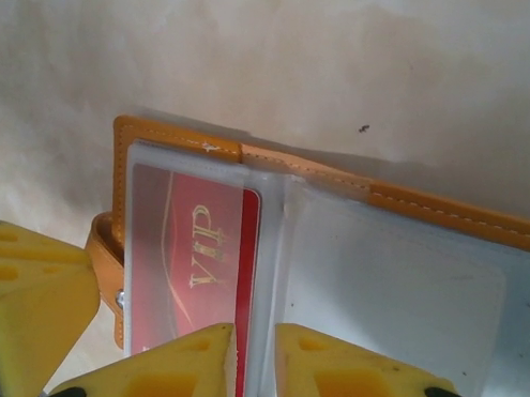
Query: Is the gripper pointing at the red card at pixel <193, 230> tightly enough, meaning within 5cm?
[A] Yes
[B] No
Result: A
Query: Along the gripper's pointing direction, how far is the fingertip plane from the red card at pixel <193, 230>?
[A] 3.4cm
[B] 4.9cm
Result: B
